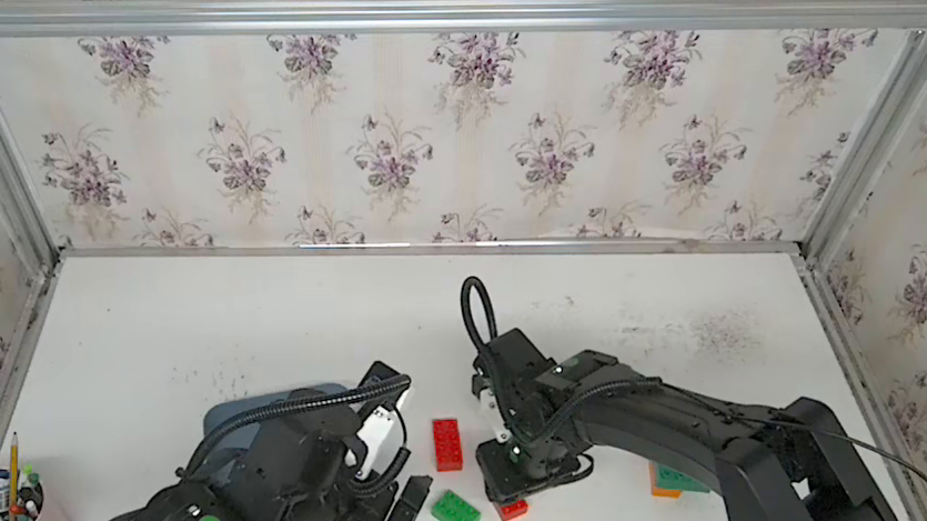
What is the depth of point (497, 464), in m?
0.875
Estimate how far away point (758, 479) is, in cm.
52.3
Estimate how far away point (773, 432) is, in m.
0.566
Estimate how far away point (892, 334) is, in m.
1.119
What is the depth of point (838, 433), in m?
0.551
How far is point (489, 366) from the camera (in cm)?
80.5
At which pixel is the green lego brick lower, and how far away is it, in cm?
(451, 510), 94.4 cm
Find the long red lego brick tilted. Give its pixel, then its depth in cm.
(447, 440), 100.7 cm
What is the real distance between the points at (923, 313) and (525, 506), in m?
0.591
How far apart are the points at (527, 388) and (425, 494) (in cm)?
14.1
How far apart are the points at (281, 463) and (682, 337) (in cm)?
75.2
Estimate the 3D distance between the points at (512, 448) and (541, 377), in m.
0.137
